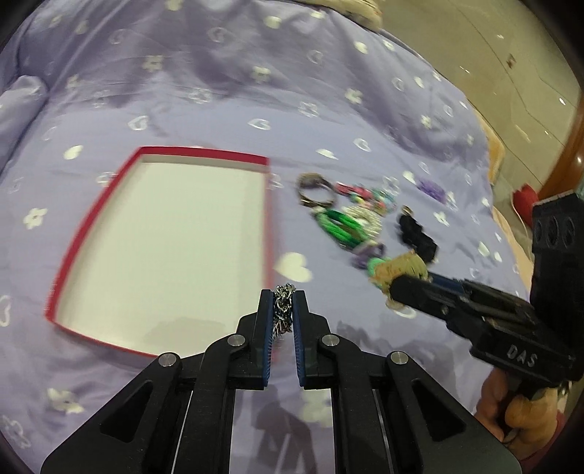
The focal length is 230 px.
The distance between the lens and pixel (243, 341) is 78 millimeters.
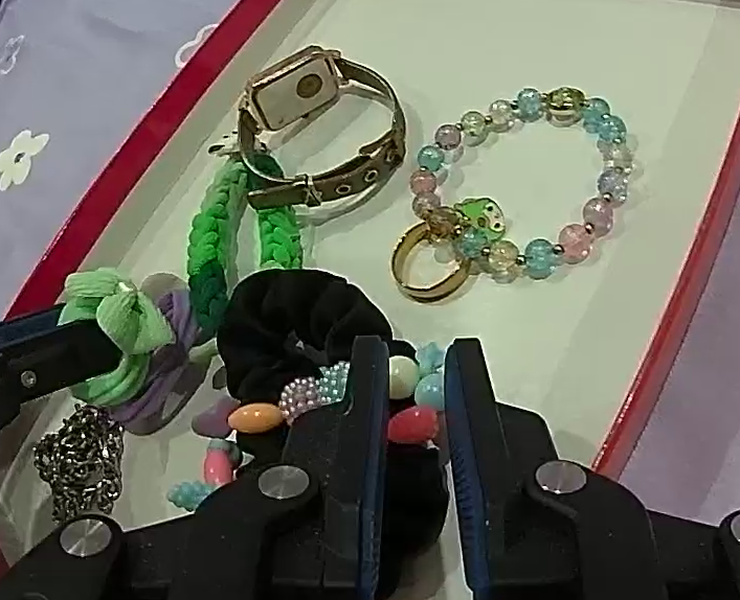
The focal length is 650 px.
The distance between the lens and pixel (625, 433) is 116 millimeters.
